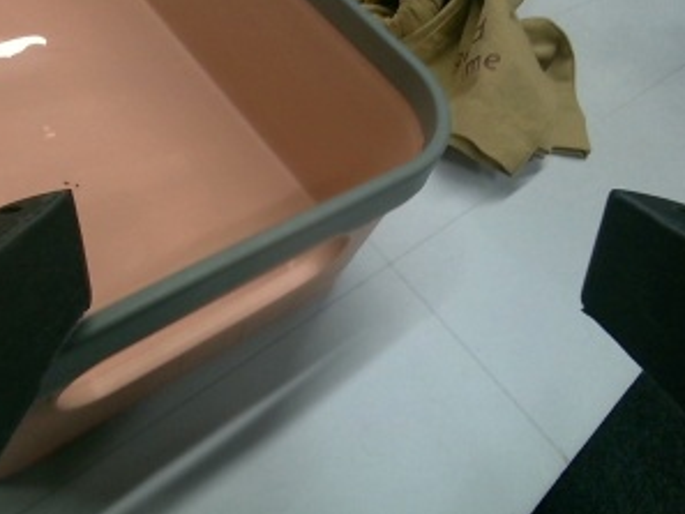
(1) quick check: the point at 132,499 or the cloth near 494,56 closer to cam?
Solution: The nearer one is the point at 132,499.
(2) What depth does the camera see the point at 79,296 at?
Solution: About 8.3 centimeters.
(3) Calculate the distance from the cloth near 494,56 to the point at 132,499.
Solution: Best guess: 25.0 centimeters.
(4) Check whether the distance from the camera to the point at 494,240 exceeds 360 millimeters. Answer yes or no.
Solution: no
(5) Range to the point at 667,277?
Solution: Somewhere near 7.8 centimeters.
